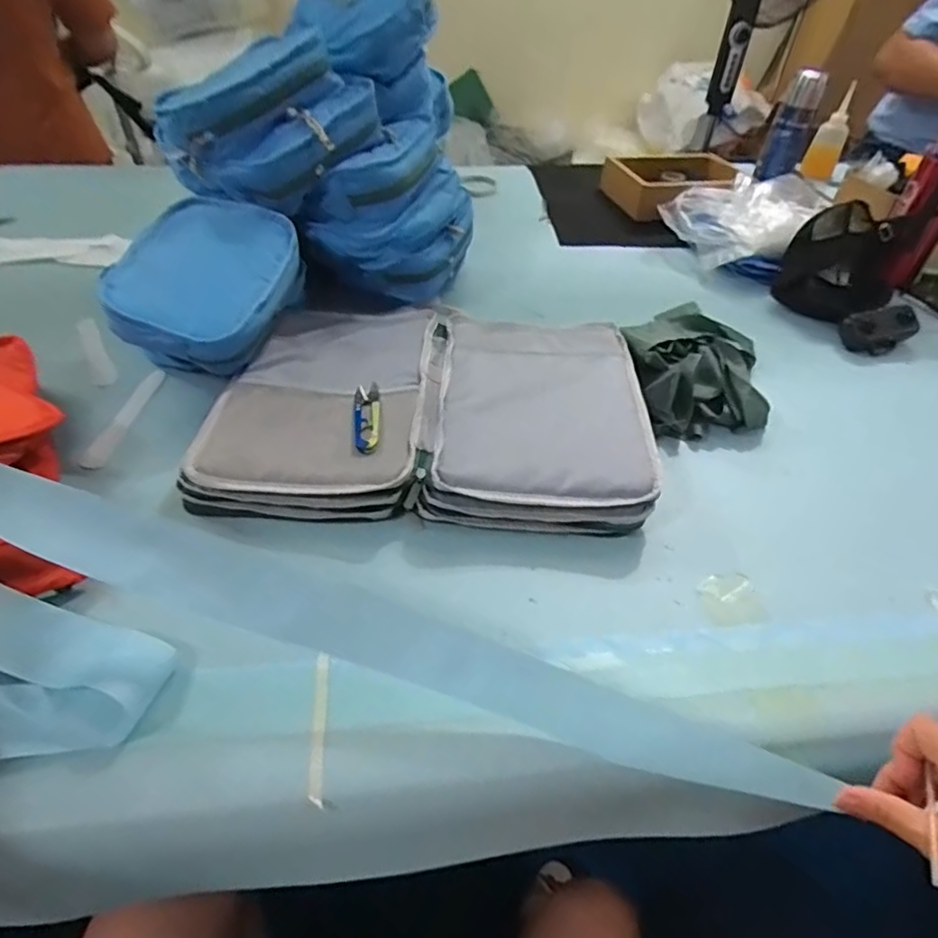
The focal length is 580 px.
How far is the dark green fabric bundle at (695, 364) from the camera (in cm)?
74.0
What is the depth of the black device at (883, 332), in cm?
82.6
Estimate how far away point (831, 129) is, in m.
1.187
